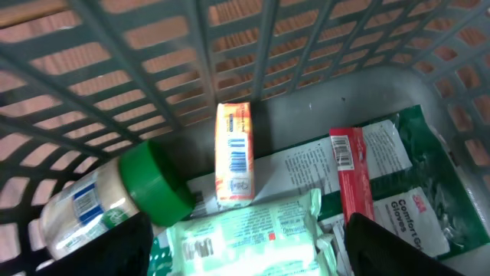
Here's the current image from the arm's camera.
The range from the camera to the green lid at x=157, y=188 is 6.4 in.
Horizontally, the green lid at x=157, y=188 is offset from the gripper to the left.
The red package at x=347, y=138 sits 6.6 in from the gripper's fingertips.
